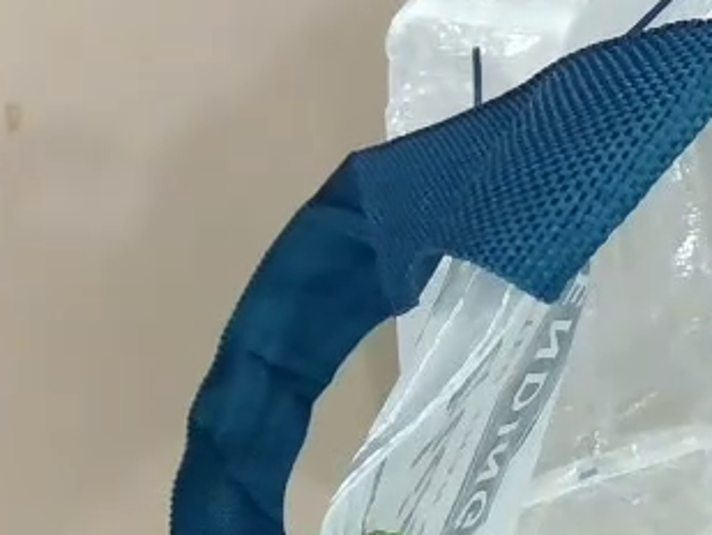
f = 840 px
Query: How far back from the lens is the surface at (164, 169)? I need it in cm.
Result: 35.2 centimeters
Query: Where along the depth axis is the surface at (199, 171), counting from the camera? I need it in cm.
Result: 35.5 centimeters
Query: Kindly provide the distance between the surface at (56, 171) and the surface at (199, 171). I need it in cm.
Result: 6.2 centimeters
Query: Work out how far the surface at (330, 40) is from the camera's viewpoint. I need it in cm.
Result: 36.2 centimeters
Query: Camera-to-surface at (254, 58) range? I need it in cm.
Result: 35.6 centimeters
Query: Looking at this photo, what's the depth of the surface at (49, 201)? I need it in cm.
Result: 34.3 centimeters
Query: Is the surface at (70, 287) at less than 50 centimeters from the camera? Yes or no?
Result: yes
